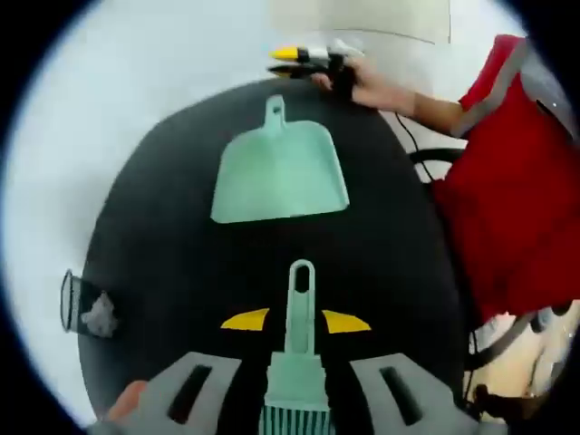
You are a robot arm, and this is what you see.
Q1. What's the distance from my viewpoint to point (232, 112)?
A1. 36.0 cm

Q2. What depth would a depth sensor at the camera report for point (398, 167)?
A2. 20.8 cm

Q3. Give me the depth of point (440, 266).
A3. 14.3 cm

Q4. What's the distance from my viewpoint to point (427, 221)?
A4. 16.7 cm

